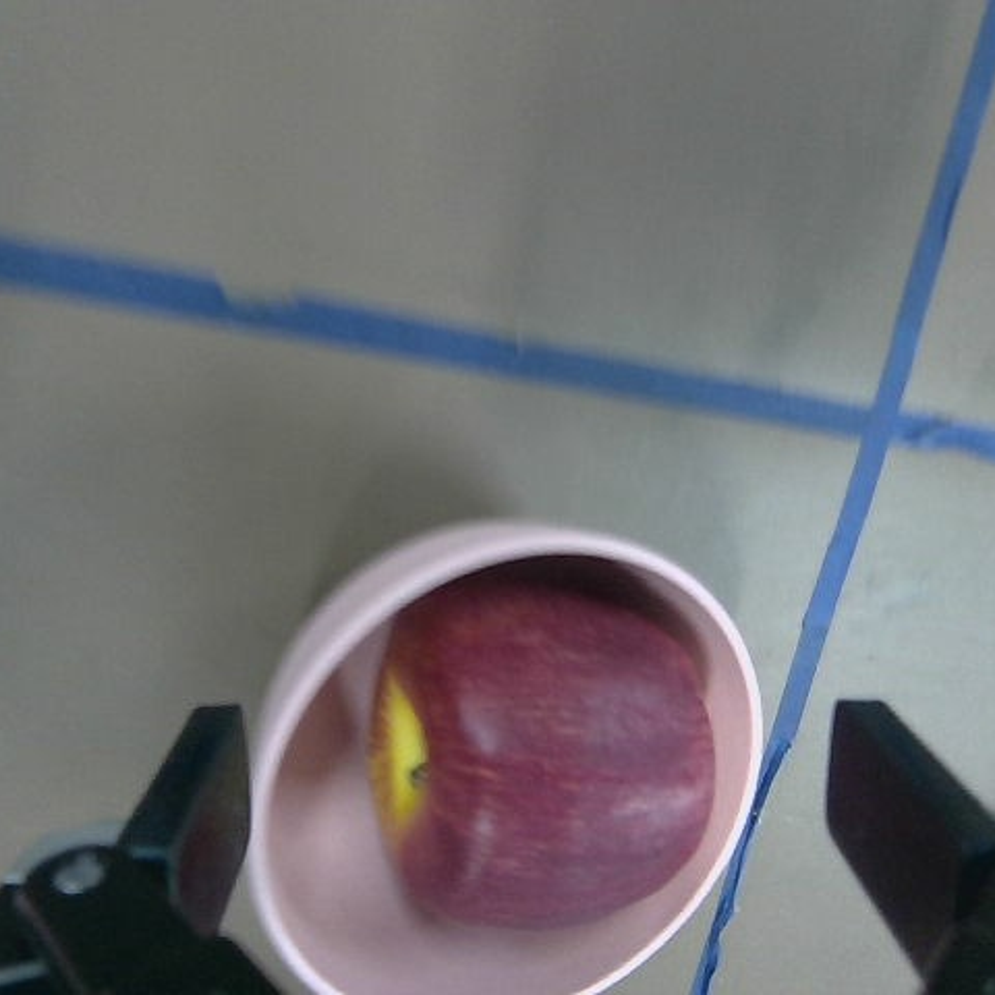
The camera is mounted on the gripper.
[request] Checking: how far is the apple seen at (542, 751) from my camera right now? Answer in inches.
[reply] 7.9 in
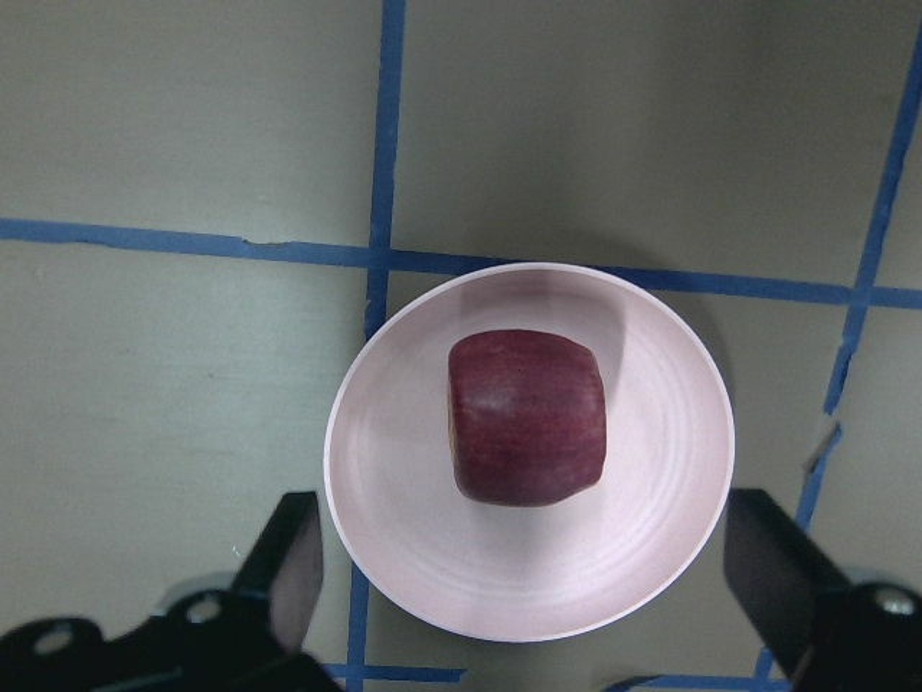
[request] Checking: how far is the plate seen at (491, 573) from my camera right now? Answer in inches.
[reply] 14.3 in
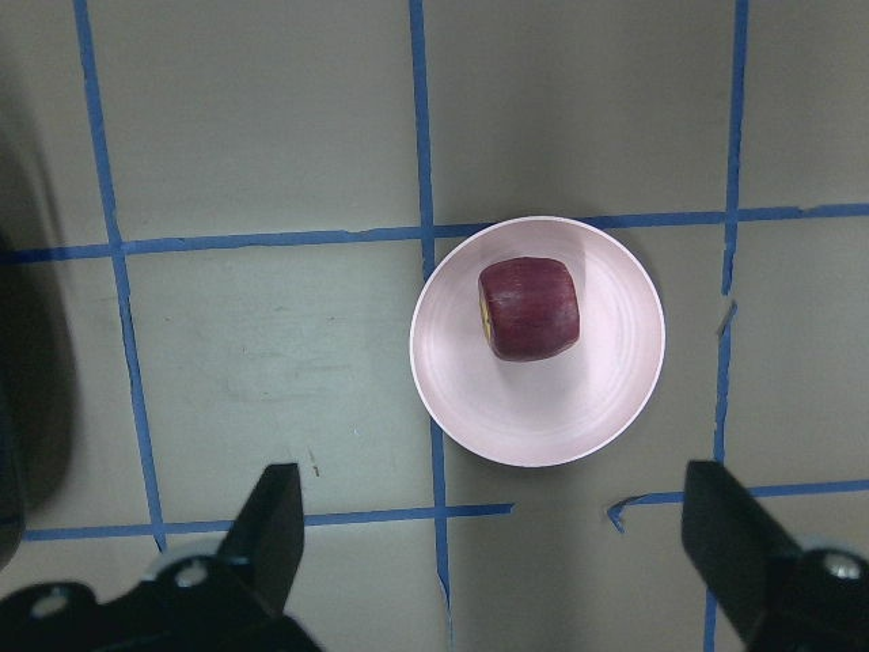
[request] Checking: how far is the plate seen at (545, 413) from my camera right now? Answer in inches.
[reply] 20.6 in
